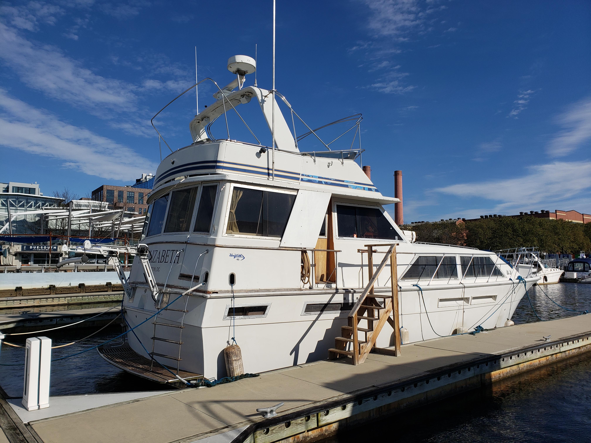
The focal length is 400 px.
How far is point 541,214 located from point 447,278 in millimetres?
69953

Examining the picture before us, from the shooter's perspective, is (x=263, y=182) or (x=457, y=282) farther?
(x=457, y=282)

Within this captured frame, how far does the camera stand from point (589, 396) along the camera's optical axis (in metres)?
7.68

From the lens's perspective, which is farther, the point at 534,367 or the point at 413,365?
the point at 534,367

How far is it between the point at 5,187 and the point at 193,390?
62882 mm

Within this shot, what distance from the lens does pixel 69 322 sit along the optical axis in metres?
15.2

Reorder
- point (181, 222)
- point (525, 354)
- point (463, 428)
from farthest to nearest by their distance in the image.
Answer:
1. point (525, 354)
2. point (181, 222)
3. point (463, 428)

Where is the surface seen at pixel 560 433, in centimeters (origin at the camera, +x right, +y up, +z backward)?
(401, -320, -609)

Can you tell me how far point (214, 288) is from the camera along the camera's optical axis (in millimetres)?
6383

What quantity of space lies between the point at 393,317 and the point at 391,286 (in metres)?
0.64

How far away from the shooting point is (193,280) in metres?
6.60

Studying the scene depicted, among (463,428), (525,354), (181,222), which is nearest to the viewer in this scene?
(463,428)

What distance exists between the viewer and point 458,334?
32.8 ft

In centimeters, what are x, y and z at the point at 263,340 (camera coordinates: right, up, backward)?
(-55, -204, -688)

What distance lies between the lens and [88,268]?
28922mm

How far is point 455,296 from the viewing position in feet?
33.1

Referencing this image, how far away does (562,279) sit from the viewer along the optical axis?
40031 millimetres

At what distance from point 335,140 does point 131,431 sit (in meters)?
7.66

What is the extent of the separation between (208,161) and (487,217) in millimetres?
68000

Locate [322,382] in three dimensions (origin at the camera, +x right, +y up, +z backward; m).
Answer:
(0.41, -2.47, -6.17)

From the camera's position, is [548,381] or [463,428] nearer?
[463,428]

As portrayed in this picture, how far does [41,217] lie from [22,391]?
2542 centimetres

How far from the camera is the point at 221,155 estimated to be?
710 centimetres
